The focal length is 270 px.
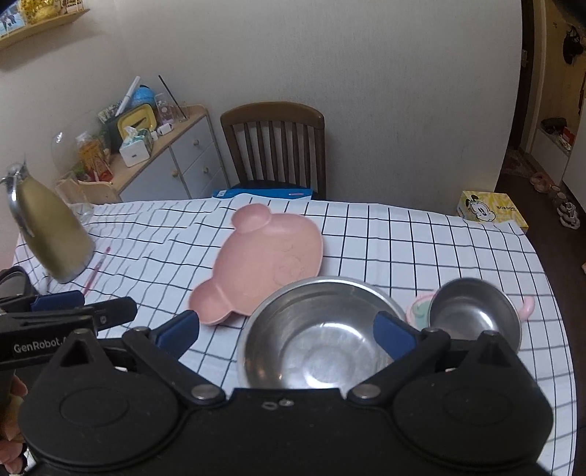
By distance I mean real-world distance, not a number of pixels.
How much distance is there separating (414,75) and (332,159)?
1.661ft

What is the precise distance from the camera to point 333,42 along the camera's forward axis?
754 mm

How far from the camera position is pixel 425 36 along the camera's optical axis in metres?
0.636

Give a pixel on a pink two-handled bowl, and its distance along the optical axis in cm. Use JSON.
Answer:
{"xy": [418, 311], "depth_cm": 26.9}

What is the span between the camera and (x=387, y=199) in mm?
1198

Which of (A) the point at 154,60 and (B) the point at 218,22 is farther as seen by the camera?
(A) the point at 154,60

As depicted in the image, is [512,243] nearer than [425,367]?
No

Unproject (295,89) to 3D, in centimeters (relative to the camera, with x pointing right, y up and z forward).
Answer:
(2.8, 61.7, 92.9)

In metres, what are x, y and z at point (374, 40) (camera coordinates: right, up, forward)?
(0.300, 0.730, 0.710)

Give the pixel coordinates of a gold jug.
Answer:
[51,234]

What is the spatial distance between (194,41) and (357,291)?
1.118 metres

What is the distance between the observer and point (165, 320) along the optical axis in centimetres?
38.4

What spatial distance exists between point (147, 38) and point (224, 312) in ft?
4.001

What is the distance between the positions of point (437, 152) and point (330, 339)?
993 millimetres

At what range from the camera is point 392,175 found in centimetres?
109.9

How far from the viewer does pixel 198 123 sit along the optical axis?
39.81 inches

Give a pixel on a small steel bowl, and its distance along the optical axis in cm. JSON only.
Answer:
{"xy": [473, 315], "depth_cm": 27.8}

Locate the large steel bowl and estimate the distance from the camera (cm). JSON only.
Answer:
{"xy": [315, 337], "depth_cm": 33.7}

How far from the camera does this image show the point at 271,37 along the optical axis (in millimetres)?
780

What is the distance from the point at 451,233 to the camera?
1.393ft
